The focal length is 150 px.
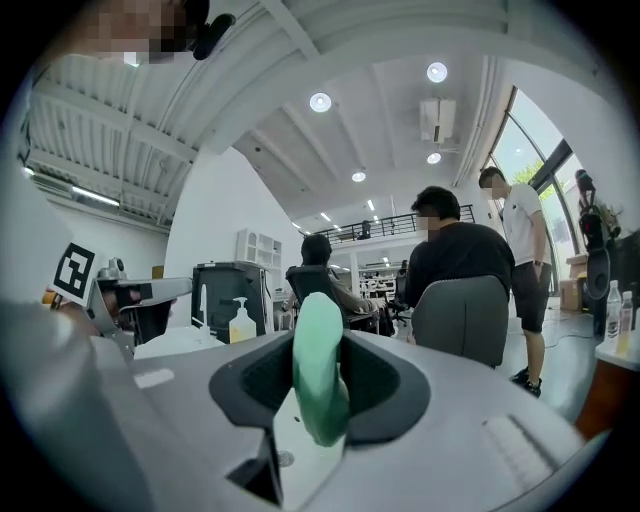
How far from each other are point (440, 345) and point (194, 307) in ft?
5.58

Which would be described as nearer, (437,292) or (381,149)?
(437,292)

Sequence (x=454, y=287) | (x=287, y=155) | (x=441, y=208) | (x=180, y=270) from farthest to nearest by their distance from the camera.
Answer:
(x=287, y=155), (x=180, y=270), (x=441, y=208), (x=454, y=287)

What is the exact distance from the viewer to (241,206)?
2.55m

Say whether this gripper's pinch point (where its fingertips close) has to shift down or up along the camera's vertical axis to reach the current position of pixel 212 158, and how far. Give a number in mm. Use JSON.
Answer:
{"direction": "up", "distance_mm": 1139}

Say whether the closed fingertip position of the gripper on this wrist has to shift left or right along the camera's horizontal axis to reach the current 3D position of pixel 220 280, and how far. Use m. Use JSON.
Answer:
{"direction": "left", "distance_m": 0.795}

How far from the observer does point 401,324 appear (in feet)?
8.27

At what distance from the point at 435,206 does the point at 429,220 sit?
0.240 ft

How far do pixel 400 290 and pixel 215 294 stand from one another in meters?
2.94

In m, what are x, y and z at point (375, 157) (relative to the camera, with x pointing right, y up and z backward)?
(1.975, 3.510, -4.625)

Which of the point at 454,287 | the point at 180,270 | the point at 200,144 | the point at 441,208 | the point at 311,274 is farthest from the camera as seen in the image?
the point at 200,144

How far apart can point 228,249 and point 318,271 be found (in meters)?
2.04

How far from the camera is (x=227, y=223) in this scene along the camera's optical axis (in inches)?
87.76

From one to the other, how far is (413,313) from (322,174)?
6.30 meters

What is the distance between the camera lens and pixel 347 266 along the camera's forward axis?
21.464 feet

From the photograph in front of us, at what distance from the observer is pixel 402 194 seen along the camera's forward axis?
5672 millimetres

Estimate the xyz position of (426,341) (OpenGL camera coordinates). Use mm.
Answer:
(435, -352, -488)

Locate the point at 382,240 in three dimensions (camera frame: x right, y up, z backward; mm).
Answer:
(2458, 595, -5646)

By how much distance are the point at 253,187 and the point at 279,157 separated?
2908mm

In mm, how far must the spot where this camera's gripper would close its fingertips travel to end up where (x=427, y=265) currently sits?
624

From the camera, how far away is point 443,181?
461.2 cm

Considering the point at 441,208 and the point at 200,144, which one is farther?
the point at 200,144

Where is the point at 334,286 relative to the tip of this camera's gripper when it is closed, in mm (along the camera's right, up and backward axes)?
(87, -121, -719)

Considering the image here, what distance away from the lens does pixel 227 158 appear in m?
2.27

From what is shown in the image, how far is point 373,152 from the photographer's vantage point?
4473 millimetres

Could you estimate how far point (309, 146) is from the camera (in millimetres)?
4639

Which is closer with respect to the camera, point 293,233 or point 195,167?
point 195,167
